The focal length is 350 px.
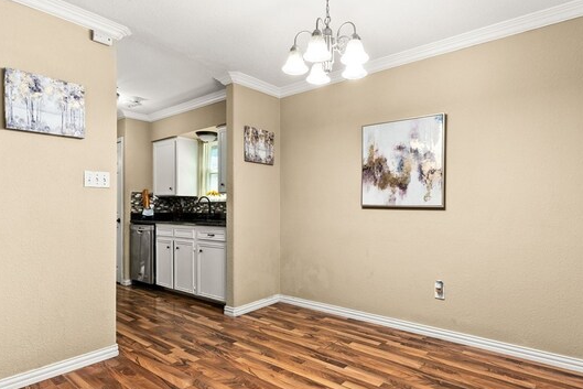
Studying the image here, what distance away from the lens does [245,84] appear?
12.2 feet

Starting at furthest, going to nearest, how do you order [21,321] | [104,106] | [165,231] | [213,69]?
[165,231] → [213,69] → [104,106] → [21,321]

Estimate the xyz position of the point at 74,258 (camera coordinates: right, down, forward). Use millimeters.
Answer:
(-1463, 437, 2468)

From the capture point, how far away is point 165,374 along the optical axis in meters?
2.30

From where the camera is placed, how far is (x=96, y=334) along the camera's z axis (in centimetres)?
254

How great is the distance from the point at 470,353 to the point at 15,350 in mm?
3004

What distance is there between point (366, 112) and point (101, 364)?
293cm

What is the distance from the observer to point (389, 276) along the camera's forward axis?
313cm

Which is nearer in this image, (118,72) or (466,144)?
(466,144)

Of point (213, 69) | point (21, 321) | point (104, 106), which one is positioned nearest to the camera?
point (21, 321)

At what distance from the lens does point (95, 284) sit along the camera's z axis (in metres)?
2.56

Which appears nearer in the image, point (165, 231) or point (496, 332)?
point (496, 332)

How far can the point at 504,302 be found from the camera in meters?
2.48

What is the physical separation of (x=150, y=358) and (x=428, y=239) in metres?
2.33

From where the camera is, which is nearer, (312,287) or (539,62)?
(539,62)

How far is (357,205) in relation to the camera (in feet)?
11.1

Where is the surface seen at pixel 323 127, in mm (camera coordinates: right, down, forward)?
(338, -688, 3654)

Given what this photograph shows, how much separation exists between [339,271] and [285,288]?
0.77m

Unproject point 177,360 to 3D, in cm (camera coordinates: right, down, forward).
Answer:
(-80, 118, 250)

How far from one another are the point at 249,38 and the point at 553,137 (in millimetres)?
2345

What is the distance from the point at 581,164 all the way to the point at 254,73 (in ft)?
9.33

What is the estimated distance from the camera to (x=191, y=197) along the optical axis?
5.39 m

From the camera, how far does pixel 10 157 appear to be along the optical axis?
2224 millimetres
